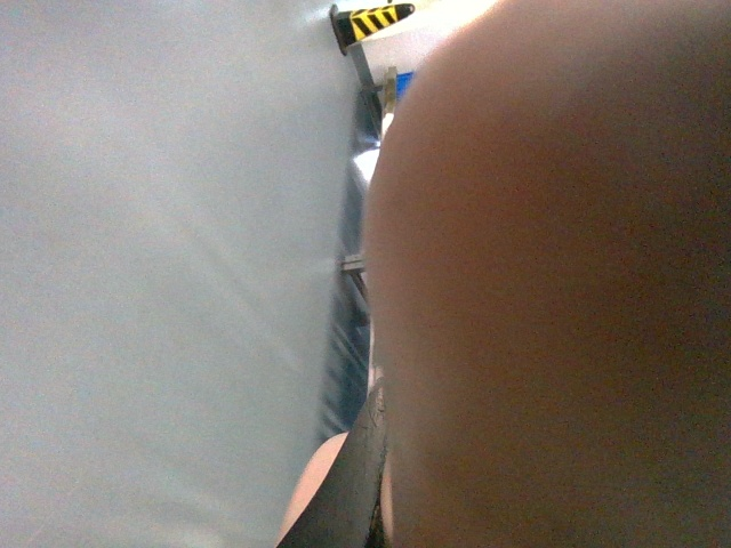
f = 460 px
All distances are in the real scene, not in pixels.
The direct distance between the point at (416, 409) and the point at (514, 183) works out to 3.2 cm.
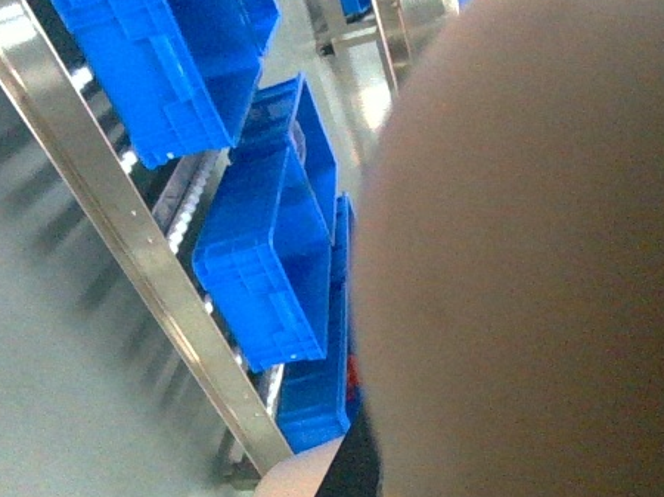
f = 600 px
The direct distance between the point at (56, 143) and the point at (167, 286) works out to 29.2 cm.
